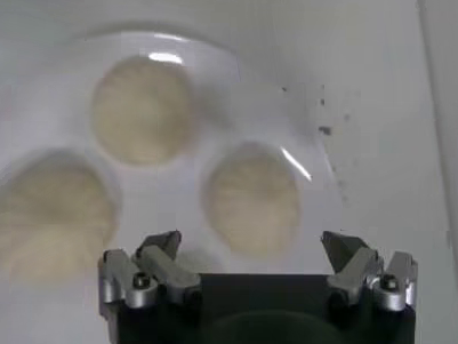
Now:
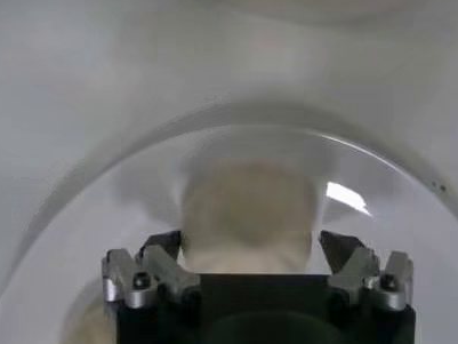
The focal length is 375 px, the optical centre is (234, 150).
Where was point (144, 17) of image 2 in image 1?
out of view
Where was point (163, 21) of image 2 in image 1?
out of view
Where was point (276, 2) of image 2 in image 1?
out of view
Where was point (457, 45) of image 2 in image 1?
out of view
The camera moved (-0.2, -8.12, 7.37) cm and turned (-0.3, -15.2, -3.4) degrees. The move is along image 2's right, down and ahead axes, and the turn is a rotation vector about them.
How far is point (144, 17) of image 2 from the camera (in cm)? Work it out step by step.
In image 1: out of view, so can't triangulate
Depth ≈ 25.9 cm
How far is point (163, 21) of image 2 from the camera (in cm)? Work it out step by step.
In image 1: out of view, so can't triangulate
Depth ≈ 26.0 cm
